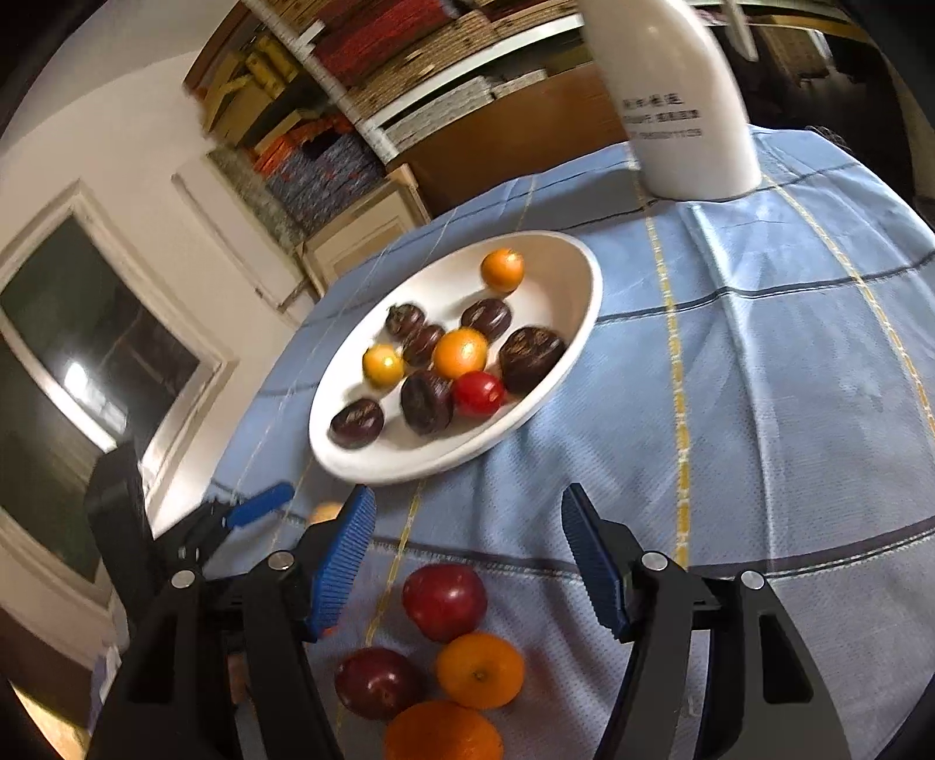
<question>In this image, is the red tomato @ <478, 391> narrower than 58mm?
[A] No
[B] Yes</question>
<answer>[B]</answer>
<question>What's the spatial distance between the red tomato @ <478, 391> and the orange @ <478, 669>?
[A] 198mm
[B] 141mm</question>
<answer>[B]</answer>
